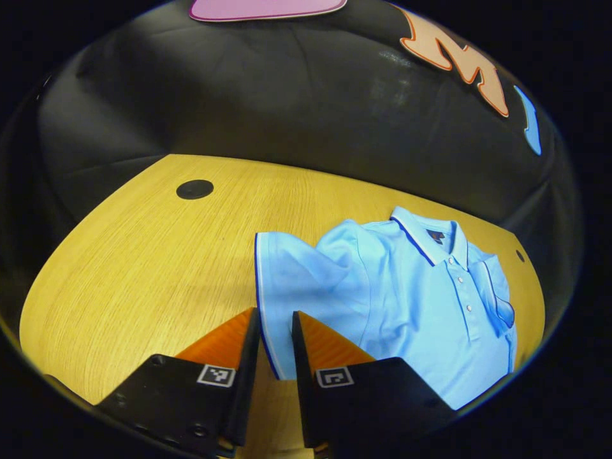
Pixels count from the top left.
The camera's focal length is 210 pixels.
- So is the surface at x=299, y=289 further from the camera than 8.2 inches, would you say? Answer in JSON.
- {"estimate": false}
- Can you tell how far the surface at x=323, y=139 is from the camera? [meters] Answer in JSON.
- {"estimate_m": 0.312}
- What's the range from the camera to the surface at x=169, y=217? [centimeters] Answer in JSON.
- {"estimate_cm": 19.8}
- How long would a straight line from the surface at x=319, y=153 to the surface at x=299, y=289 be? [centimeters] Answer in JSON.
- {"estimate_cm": 26.9}
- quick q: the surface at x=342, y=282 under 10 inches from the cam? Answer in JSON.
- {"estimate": true}
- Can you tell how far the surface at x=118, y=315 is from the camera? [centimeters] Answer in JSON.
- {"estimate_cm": 10.3}
